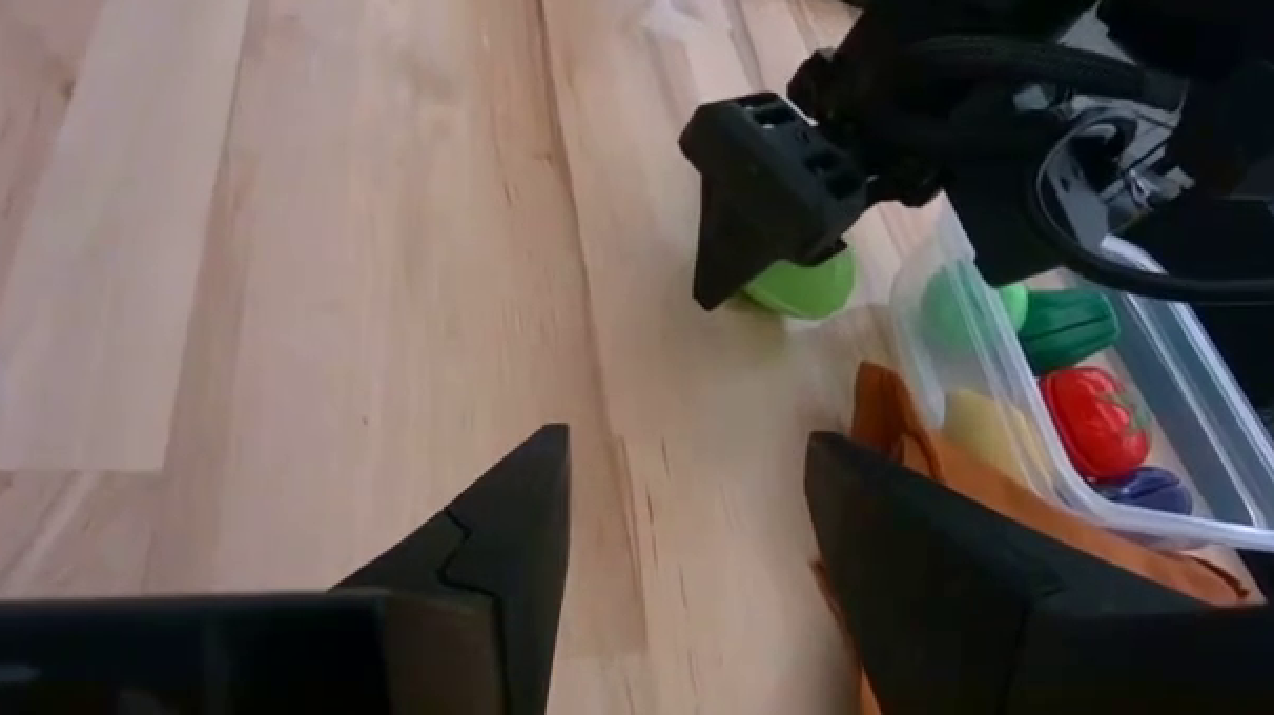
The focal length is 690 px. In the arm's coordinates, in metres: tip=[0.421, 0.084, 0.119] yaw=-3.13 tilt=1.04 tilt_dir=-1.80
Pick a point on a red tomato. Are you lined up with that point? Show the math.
Red tomato: at (1098, 417)
Spot straight below the gripper: (498, 634)
Error right in the image ≈ 0.264 m
Error up in the image ≈ 0.110 m
Image right, in the arm's axes = (cos(yaw), sin(yaw)) = (cos(-3.13), sin(-3.13)) = (-1.000, -0.012)
Image up, in the arm's axes = (-sin(yaw), cos(yaw)) = (0.012, -1.000)
Move = error right × image right + error up × image up = 0.264 × (-1.000, -0.012) + 0.110 × (0.012, -1.000) = (-0.263, -0.113) m
Goal = tip + move = (0.421, 0.084) + (-0.263, -0.113) = (0.158, -0.029) m
Distance to move = √((-0.263)² + (-0.113)²) = 0.286 m
Lined up (within 0.02 m)? 0.286 ≥ 0.02, so no
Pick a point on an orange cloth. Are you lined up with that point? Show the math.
Orange cloth: at (888, 427)
Spot straight below the gripper: (498, 634)
Error right in the image ≈ 0.149 m
Error up in the image ≈ 0.089 m
Image right, in the arm's axes = (cos(yaw), sin(yaw)) = (cos(-3.13), sin(-3.13)) = (-1.000, -0.012)
Image up, in the arm's axes = (-sin(yaw), cos(yaw)) = (0.012, -1.000)
Move = error right × image right + error up × image up = 0.149 × (-1.000, -0.012) + 0.089 × (0.012, -1.000) = (-0.148, -0.091) m
Goal = tip + move = (0.421, 0.084) + (-0.148, -0.091) = (0.273, -0.007) m
Distance to move = √((-0.148)² + (-0.091)²) = 0.174 m
Lined up (within 0.02 m)? 0.174 ≥ 0.02, so no
